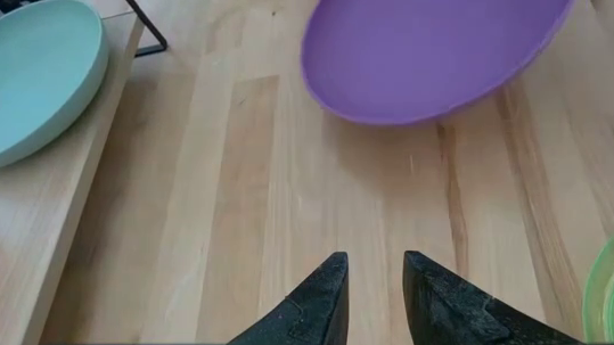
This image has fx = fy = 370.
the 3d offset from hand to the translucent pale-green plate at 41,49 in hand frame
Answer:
Left: 30.7cm, then up: 8.0cm, then forward: 29.3cm
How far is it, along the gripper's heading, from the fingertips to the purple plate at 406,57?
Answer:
20.2cm
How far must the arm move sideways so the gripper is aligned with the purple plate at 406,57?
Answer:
Right: 3.7cm
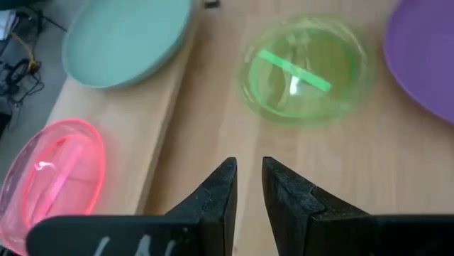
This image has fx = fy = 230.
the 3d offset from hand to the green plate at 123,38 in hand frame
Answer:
Left: 15.4cm, then up: 6.6cm, then forward: 23.7cm
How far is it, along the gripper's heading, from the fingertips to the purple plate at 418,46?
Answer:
15.6cm
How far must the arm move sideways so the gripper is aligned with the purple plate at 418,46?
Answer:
Right: 18.7cm
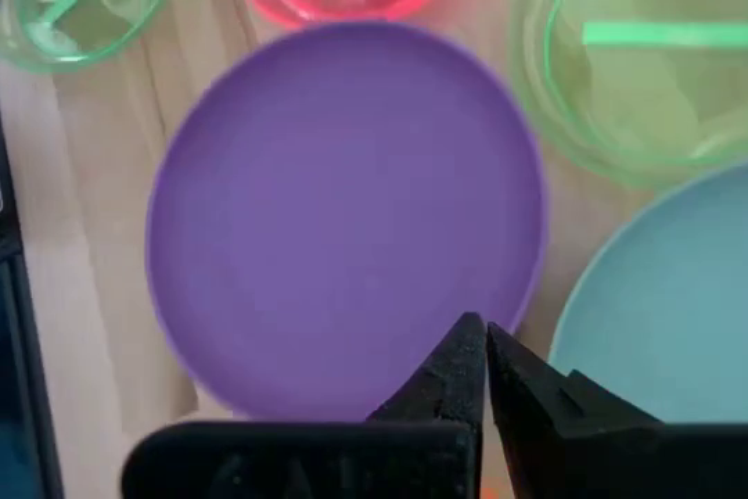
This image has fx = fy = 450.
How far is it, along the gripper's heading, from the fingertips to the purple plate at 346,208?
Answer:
12.5cm
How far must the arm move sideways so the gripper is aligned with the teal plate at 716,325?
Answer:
Right: 10.6cm
